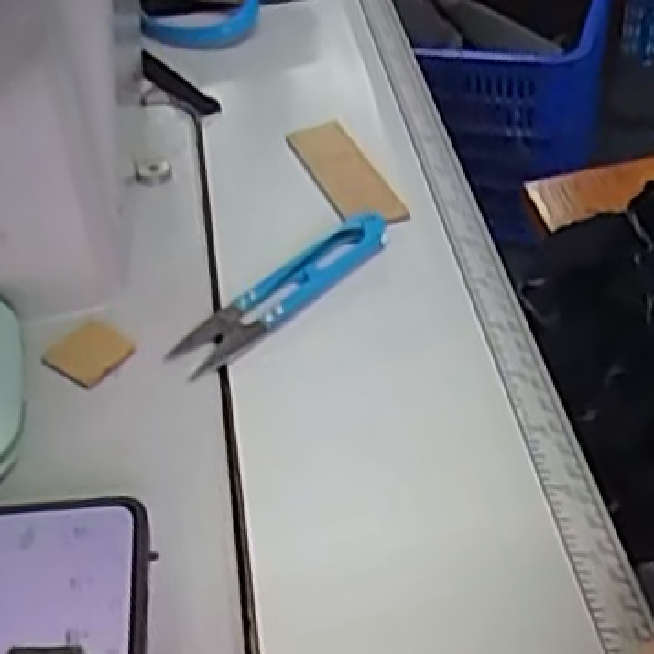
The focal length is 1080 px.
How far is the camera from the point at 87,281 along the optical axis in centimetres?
40.0

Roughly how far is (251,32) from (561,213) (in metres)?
0.470

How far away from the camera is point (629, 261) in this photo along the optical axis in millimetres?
706

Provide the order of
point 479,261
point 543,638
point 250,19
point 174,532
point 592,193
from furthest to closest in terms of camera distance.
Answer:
1. point 592,193
2. point 250,19
3. point 479,261
4. point 174,532
5. point 543,638

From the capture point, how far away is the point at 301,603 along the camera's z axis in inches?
11.89

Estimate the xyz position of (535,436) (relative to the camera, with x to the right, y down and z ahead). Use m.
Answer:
(0.068, 0.036, 0.360)

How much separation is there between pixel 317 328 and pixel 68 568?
0.431 ft

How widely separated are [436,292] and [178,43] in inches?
8.83

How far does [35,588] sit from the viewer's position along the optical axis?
0.305 m

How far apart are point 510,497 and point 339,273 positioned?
11.8cm

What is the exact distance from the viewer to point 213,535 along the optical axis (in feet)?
1.082

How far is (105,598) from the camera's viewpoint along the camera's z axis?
0.299m

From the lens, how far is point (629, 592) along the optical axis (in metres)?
0.326

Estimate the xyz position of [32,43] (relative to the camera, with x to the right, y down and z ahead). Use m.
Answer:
(-0.088, -0.084, 0.314)

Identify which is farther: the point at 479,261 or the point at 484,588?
the point at 479,261

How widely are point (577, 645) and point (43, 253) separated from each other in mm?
222

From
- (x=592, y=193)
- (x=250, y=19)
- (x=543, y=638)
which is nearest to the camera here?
(x=543, y=638)

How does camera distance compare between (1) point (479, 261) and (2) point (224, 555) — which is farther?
(1) point (479, 261)

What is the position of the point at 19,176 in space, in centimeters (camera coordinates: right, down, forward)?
(-10.3, -5.0, 35.6)

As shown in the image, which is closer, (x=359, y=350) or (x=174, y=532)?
(x=174, y=532)

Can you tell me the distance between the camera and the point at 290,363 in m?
0.382

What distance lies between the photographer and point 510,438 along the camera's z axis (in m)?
0.352

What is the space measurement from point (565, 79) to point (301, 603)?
131.8 cm
